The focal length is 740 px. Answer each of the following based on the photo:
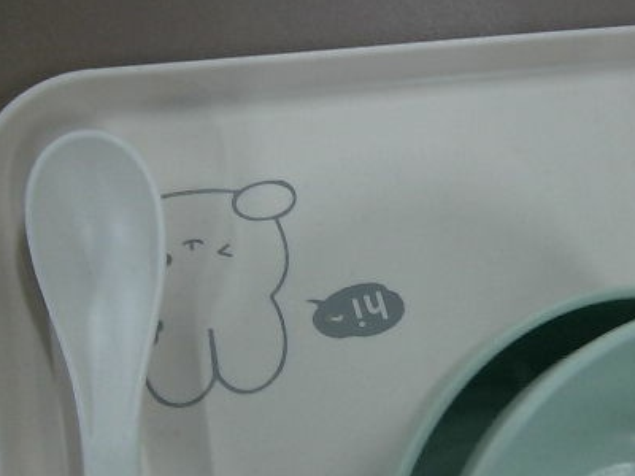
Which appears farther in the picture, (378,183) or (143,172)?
(378,183)

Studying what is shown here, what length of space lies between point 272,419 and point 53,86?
116 mm

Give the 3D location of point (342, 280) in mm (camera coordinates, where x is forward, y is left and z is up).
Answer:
(227, -8, -13)

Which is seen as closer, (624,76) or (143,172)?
(143,172)

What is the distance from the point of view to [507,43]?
0.235 meters

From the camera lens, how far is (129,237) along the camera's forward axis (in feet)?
0.691

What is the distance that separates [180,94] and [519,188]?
0.111 m

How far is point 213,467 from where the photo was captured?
21.6 cm

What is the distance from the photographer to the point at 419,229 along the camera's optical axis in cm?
23.2

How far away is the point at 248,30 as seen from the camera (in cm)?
23.6

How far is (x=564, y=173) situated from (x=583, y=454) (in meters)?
0.093

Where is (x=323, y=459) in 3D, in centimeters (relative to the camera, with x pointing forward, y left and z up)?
(21.9, -0.2, -6.5)

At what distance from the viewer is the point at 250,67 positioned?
226 millimetres

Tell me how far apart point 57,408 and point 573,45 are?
0.195 metres

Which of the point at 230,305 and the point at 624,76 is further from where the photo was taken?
the point at 624,76

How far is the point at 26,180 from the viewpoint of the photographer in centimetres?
22.1

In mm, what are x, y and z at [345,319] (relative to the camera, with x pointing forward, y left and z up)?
(226, -9, -25)

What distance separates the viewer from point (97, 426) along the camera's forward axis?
20.0 centimetres

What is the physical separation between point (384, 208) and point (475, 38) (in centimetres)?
6.2

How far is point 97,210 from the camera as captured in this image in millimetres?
209
